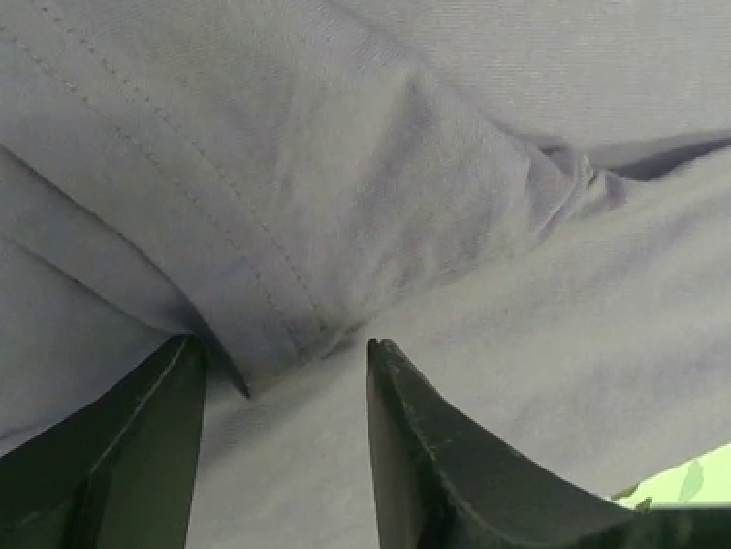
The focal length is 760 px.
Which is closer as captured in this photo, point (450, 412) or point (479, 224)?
point (450, 412)

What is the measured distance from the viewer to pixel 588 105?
17.1 cm

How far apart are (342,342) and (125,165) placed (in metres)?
0.063

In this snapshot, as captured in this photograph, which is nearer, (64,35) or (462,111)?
(64,35)

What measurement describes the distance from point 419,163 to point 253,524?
0.092 m

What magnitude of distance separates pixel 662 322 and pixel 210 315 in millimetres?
128

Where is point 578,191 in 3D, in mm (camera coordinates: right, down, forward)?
(50, -20, 179)

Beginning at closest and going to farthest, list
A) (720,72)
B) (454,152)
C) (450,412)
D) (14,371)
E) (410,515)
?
1. (410,515)
2. (450,412)
3. (14,371)
4. (454,152)
5. (720,72)

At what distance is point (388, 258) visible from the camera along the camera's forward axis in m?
0.163

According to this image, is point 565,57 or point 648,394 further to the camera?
point 648,394

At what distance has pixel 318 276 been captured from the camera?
15.8 cm

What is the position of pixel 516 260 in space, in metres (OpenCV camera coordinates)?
(0.035, -0.003, 0.179)

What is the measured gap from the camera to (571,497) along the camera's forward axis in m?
0.077

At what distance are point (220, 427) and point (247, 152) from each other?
0.061m

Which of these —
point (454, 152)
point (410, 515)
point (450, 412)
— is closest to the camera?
point (410, 515)

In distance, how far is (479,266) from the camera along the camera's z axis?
17.6 cm

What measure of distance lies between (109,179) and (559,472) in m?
0.151

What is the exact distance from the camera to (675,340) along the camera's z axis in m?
0.217

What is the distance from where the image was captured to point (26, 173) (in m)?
0.125

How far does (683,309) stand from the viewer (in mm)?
213

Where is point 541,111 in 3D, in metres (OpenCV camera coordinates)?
(0.039, -0.036, 0.166)

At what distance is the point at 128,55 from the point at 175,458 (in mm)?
66

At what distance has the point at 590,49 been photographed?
0.164 m
